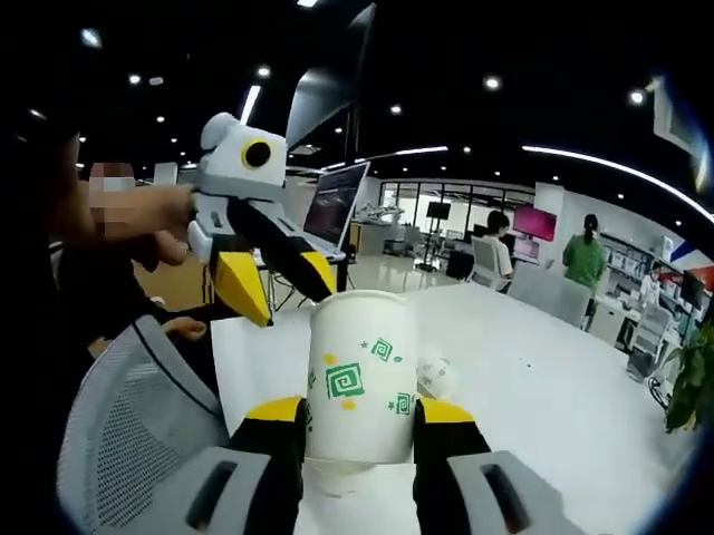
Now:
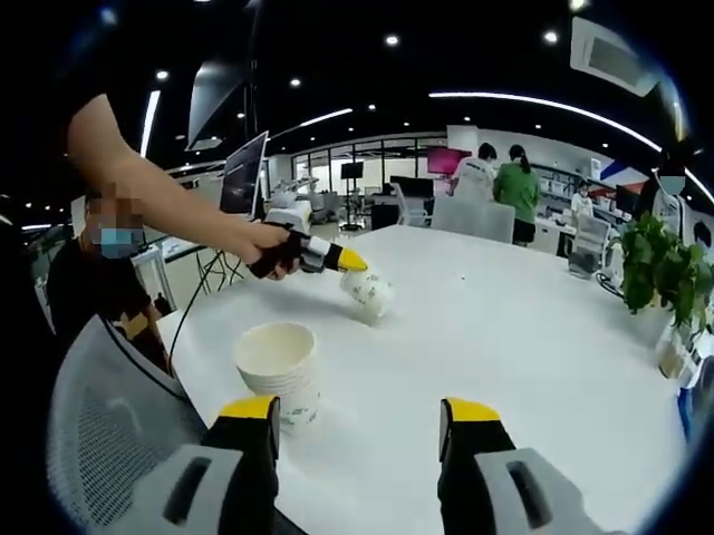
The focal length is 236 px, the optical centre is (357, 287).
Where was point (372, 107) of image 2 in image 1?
[467, 150]
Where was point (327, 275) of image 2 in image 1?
hidden
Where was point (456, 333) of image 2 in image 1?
[507, 429]
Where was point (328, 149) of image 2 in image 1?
[418, 183]
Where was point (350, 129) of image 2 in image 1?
[443, 168]
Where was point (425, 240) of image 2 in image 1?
[499, 307]
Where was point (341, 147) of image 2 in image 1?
[432, 184]
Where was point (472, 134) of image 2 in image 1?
[558, 195]
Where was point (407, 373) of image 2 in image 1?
hidden
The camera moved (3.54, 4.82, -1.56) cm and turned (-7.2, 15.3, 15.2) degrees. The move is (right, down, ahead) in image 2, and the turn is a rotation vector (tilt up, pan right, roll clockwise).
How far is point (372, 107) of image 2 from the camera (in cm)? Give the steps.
Match in image 1: (467, 150)
Lens distortion: too large to triangulate
Depth ~ 329.2 cm
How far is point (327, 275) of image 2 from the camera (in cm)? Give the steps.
Match in image 1: hidden, so can't triangulate
Depth ~ 60.6 cm
